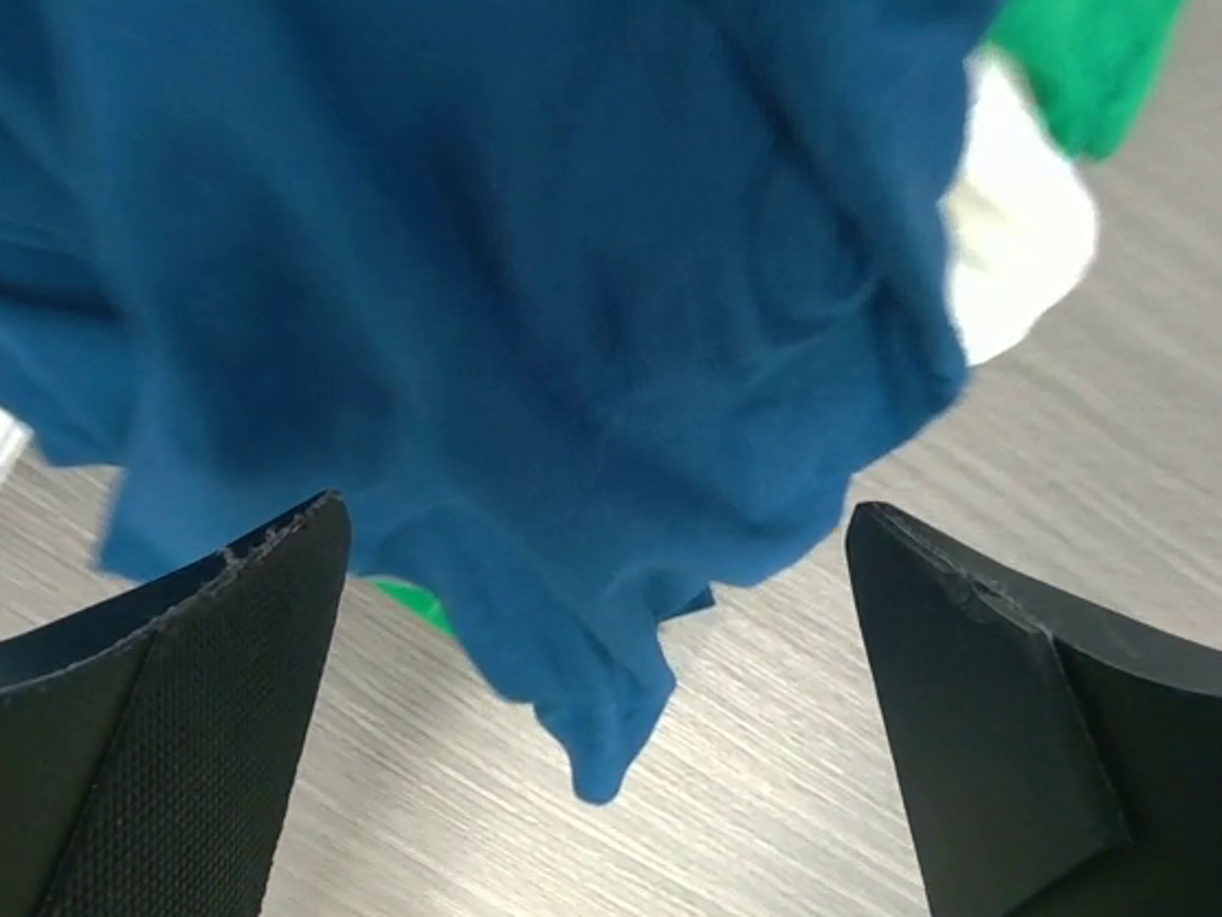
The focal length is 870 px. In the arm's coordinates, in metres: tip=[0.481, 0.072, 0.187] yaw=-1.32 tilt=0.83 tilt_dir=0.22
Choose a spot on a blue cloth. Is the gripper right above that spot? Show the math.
Blue cloth: pixel (697, 95)
Where the gripper would land: (595, 437)
Gap right in the image ≈ 0.018 m
Gap up in the image ≈ 0.078 m
Image right, in the arm's axes = (cos(yaw), sin(yaw)) = (cos(-1.32), sin(-1.32)) = (0.248, -0.969)
Image up, in the arm's axes = (-sin(yaw), cos(yaw)) = (0.969, 0.248)
Move = gap right × image right + gap up × image up = 0.018 × (0.248, -0.969) + 0.078 × (0.969, 0.248) = (0.080, 0.002) m
New position = tip + move = (0.481, 0.072) + (0.080, 0.002) = (0.561, 0.074) m
Length of the move = √(0.080² + 0.002²) = 0.080 m
Lined up (within 0.02 m)? 0.080 ≥ 0.02, so no
